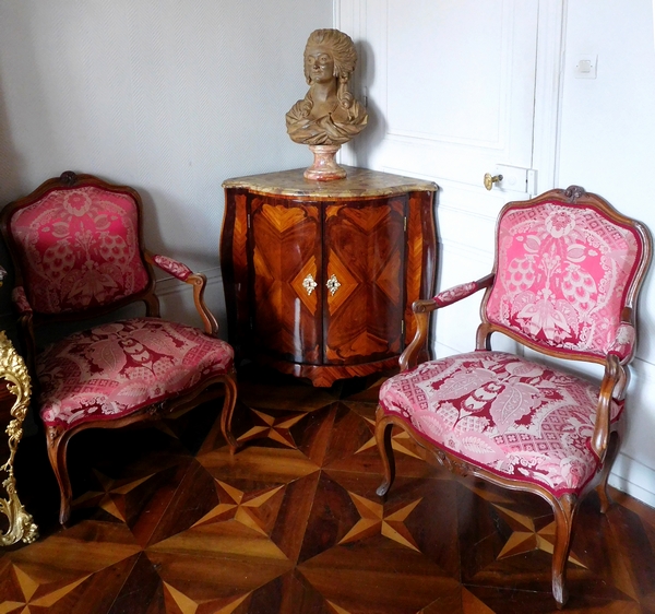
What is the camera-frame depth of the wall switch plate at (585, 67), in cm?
194.2
